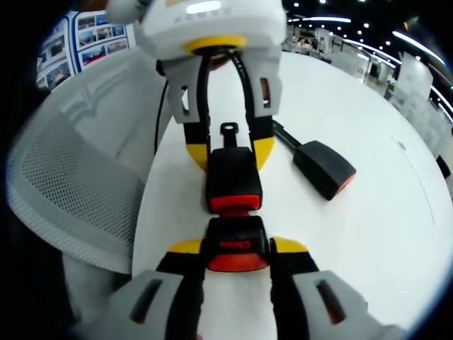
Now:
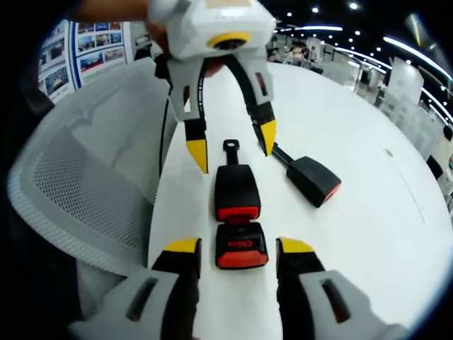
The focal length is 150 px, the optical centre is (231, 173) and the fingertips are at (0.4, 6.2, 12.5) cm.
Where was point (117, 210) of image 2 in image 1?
[113, 203]
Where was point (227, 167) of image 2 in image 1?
[224, 150]
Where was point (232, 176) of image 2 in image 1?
[229, 161]
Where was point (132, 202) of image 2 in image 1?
[128, 194]
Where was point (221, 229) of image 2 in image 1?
[214, 225]
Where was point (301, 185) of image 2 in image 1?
[309, 173]
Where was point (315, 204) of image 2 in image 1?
[326, 196]
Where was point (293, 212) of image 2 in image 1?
[300, 203]
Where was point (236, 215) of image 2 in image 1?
[233, 206]
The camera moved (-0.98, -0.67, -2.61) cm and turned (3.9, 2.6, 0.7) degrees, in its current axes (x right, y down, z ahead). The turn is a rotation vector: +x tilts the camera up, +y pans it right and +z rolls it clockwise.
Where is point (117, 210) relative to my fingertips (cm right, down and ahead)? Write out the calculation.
In image 1: (113, 203)
Lens distortion: too large to triangulate
Depth ≈ 14.4 cm
Right of the camera ≈ -14.3 cm
Down from the camera ≈ 4.7 cm
Offset = (right, down, depth) - fingertips = (-14.3, 4.7, 14.4) - (0.4, 6.2, 12.5) = (-14.7, -1.5, 1.9) cm
If I closed now, would that point be between the fingertips? no
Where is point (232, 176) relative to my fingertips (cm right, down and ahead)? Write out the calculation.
In image 1: (229, 161)
Lens distortion: small
Without the rotation = (229, 161) rotated by (-3.9, -2.6, -0.7) degrees = (222, 171)
Parallax in x = 222 - 232 = -10 px
Pixels from centre = 222 - 231 = -9 px
Depth = (focal length × move right - pixels from centre × move ahead) / parallax = (150 × (-0.98) - (-9) × (-2.61)) / (-10) = (-147 - 23.49) / (-10) = -170.49 / (-10) = 17.0 cm
Right of the camera = (x - centre x) × depth / focal length = (232 - 231) × 17.0 / 150 = 0.1 cm
Down from the camera = (y - centre y) × depth / focal length = (176 - 173) × 17.0 / 150 = 0.3 cm
Offset = (right, down, depth) - fingertips = (0.1, 0.3, 17.0) - (0.4, 6.2, 12.5) = (-0.3, -5.9, 4.5) cm
If I closed now, would that point be between the fingertips? no
